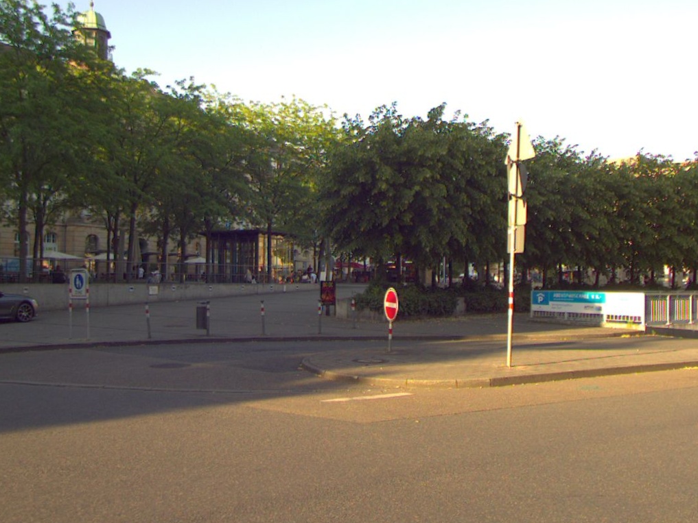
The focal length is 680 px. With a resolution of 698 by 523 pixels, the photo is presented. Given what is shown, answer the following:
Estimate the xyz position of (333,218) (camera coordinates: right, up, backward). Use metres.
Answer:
(-0.59, 1.45, -23.79)

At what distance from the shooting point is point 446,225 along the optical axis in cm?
2368

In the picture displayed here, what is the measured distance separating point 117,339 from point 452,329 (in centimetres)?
926

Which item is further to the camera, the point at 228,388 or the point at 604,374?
the point at 604,374

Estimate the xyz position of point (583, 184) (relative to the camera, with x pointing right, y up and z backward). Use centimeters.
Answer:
(1031, 330, -3171)

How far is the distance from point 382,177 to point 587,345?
887cm

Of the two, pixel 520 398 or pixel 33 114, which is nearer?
pixel 520 398

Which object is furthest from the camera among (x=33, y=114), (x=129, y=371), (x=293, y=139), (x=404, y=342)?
(x=293, y=139)

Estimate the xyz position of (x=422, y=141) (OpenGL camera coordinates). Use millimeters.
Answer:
(2451, 3980, -23807)

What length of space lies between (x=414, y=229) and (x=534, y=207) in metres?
9.22

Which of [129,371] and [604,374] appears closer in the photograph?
[129,371]

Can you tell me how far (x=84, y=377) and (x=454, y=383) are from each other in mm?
5890

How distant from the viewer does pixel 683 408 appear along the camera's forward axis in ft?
28.4

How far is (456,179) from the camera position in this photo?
24.7 meters

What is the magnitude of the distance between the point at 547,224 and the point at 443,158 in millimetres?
9136

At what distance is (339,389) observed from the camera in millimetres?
9770

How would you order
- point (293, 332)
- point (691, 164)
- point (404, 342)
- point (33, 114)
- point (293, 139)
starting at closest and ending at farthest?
point (404, 342) → point (293, 332) → point (33, 114) → point (691, 164) → point (293, 139)

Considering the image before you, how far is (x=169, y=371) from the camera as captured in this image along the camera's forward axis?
36.7ft

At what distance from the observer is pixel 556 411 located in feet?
27.1

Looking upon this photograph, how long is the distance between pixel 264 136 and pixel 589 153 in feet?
64.0

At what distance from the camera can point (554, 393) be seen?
9.68 meters

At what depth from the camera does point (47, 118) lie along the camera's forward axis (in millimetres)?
26618

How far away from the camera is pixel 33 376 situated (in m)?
10.6
